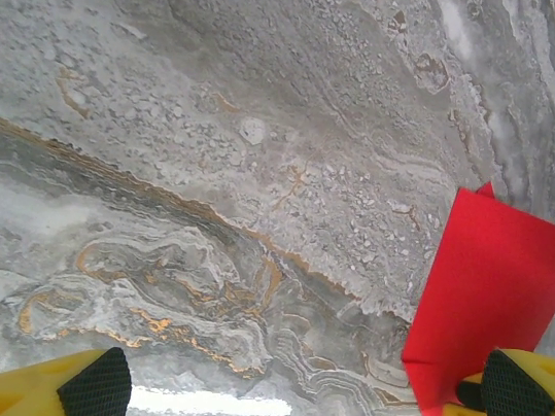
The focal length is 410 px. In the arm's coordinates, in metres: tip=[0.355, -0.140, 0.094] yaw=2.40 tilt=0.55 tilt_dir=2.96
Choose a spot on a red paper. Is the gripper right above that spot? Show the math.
Red paper: pixel (506, 266)
Going straight down, the gripper lands at: (214, 277)
Offset right in the image ≈ 0.177 m
Offset up in the image ≈ -0.018 m (measured parallel to the ground, though from here the point appears above the landing spot)
Image right, in the arm's axes = (cos(yaw), sin(yaw)) = (cos(2.40), sin(2.40)) = (-0.737, 0.675)
Image up, in the arm's axes = (-sin(yaw), cos(yaw)) = (-0.675, -0.737)
Move = offset right × image right + offset up × image up = 0.177 × (-0.737, 0.675) + (-0.018) × (-0.675, -0.737) = (-0.118, 0.133) m
Target = tip + move = (0.355, -0.140) + (-0.118, 0.133) = (0.237, -0.007) m
Length of the move = √((-0.118)² + 0.133²) = 0.178 m
Lined up (within 0.02 m)? 0.178 ≥ 0.02, so no
